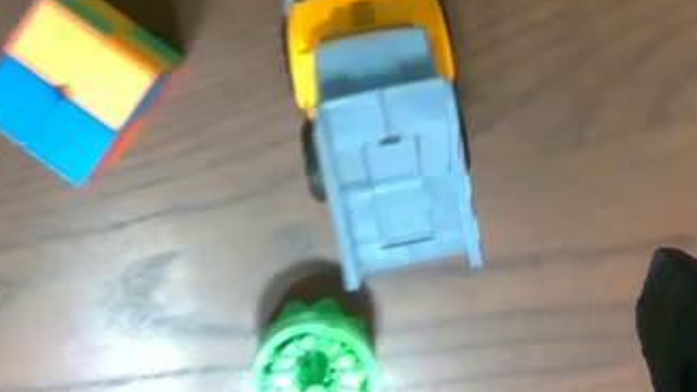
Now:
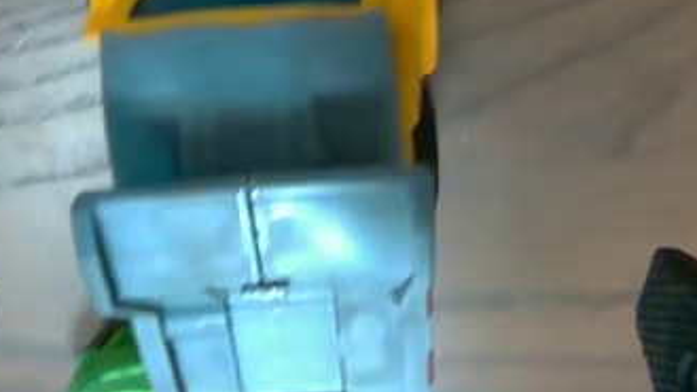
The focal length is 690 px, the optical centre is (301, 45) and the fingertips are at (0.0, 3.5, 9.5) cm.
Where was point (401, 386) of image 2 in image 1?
[462, 233]
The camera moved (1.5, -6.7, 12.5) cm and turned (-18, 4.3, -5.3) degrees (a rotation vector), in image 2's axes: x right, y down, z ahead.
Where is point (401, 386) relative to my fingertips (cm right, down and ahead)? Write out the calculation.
In image 1: (462, 233)
Lens distortion: small
Corrected for the turn = (462, 233) rotated by (18, -4.3, 5.3) degrees = (396, 22)
Shift in y = 22 − 386 = -364 px
Pixels from centre = 22 − 45 = -23 px
Depth = (focal length × move down − pixels from centre × move ahead) / shift = (690 × (-6.7) − (-23) × 12.5) / (-364) = (-4623 − (-287.5)) / (-364) = -4335.5 / (-364) = 11.9 cm
Right of the camera = (x − centre x) × depth / focal length = (401 − 301) × 11.9 / 690 = 1.7 cm
Down from the camera = (y − centre y) × depth / focal length = (386 − 45) × 11.9 / 690 = 5.9 cm
Offset = (right, down, depth) − fingertips = (1.7, 5.9, 11.9) − (0.0, 3.5, 9.5) = (1.7, 2.4, 2.4) cm
If I closed now, would that point be between the fingertips? no
